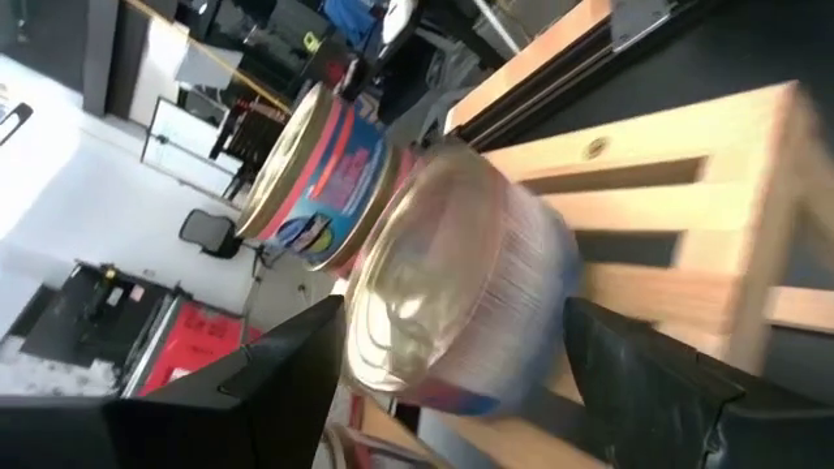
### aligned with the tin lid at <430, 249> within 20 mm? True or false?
true

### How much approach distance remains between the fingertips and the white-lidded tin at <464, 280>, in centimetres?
about 1.1 cm

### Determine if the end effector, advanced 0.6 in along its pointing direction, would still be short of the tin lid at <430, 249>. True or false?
true

